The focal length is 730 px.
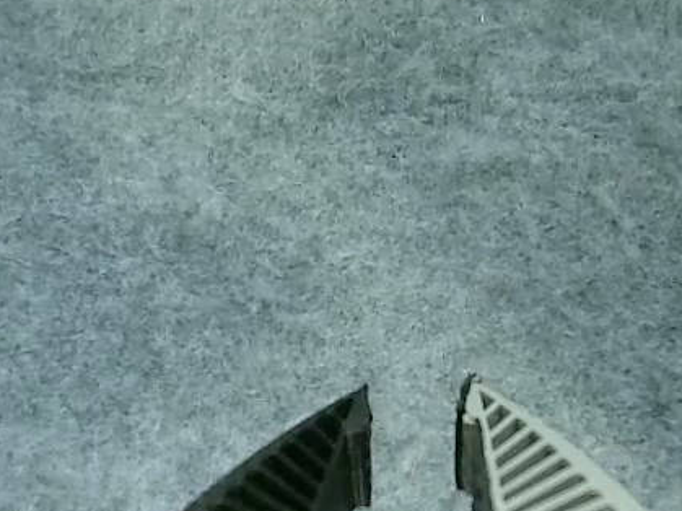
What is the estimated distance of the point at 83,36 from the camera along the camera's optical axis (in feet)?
0.72

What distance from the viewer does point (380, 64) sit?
0.20 m

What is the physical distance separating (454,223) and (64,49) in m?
0.12

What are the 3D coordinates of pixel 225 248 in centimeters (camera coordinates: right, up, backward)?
(-3.1, 0.2, -20.1)

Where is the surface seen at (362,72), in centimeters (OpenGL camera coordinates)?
(0.6, 4.9, -20.3)

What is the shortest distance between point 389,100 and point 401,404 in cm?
8.1

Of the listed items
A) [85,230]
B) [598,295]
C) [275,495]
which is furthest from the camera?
[85,230]

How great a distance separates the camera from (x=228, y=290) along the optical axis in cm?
19.9

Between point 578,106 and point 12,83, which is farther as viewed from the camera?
point 12,83

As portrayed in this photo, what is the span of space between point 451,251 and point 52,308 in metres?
0.11

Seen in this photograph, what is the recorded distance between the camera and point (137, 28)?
21.6cm

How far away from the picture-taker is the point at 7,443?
0.661 ft

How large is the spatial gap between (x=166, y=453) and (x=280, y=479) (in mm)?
97

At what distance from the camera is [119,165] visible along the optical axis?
0.21 metres

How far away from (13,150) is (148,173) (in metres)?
0.04

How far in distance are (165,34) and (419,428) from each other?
0.422 feet

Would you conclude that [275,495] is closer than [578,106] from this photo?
Yes

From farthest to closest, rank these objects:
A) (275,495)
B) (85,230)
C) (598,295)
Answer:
(85,230), (598,295), (275,495)

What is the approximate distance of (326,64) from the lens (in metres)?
0.20

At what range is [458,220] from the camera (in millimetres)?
192

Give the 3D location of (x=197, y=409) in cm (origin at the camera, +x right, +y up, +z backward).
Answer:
(-3.7, -4.0, -19.4)

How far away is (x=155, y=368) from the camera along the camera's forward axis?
0.20m

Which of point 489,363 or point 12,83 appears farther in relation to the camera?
point 12,83
